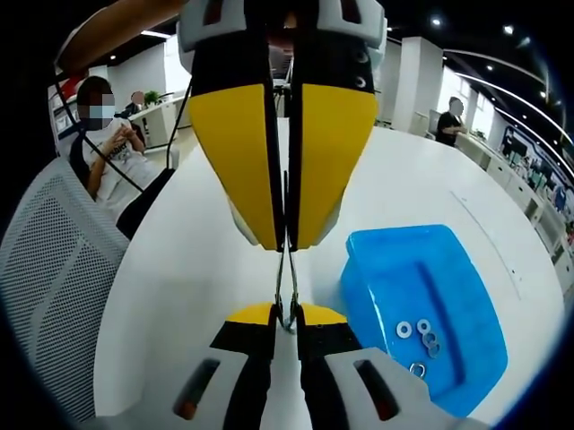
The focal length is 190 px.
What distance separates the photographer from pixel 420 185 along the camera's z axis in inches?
11.94

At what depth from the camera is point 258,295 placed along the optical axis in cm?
15.0

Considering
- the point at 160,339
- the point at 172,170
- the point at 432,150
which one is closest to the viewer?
the point at 160,339

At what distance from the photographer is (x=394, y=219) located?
0.227 metres

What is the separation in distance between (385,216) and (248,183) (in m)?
0.230

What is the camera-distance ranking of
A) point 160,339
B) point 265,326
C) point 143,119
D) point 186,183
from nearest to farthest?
point 265,326 → point 160,339 → point 186,183 → point 143,119

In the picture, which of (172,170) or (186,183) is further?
(172,170)

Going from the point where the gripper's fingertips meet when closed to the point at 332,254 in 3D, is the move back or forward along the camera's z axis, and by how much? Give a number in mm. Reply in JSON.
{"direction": "forward", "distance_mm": 59}

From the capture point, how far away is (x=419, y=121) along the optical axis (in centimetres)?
274.9

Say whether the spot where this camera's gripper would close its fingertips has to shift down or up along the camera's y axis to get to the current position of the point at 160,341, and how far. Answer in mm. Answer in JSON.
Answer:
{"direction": "down", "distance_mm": 40}

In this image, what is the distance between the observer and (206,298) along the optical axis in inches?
5.60

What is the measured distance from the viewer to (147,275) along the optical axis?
14.9 cm

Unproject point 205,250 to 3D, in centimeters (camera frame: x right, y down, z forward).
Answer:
(-8.6, 3.2, 18.2)

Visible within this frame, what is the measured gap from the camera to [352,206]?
24.4 centimetres

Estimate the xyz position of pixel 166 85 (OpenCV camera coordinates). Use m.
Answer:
(-2.938, -3.204, 2.950)

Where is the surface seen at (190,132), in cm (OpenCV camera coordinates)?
(-190.4, -168.5, 302.5)

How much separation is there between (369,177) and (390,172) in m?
0.069

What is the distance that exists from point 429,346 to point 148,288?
265 mm

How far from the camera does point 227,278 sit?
0.525 ft

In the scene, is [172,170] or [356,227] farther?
[172,170]

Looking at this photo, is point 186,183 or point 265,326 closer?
point 265,326

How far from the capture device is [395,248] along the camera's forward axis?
0.485 feet

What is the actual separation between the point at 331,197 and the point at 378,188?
27.0 cm

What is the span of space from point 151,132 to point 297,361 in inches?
145.86

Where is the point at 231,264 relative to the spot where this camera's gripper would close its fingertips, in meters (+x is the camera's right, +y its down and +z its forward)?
(-0.059, -0.019, 0.046)

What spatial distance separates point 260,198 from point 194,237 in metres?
0.175

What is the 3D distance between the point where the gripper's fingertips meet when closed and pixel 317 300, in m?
0.030
